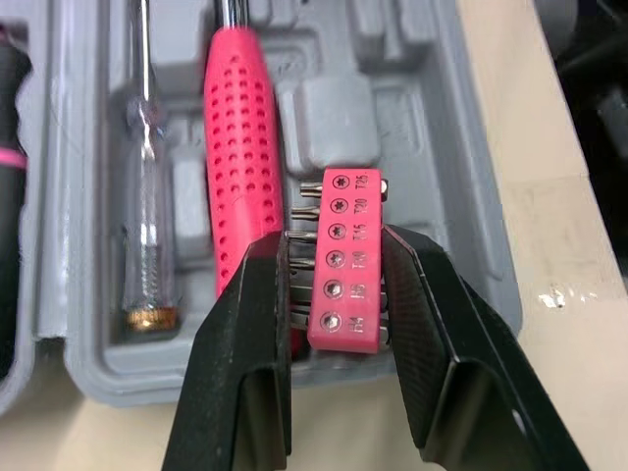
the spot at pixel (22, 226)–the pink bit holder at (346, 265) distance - 89 mm
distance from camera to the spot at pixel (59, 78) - 111 mm
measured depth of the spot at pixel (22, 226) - 103 mm
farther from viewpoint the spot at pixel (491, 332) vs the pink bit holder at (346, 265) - the pink bit holder at (346, 265)
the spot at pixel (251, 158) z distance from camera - 110 mm
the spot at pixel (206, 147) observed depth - 113 mm
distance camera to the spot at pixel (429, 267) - 72 mm
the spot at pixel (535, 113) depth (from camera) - 139 mm
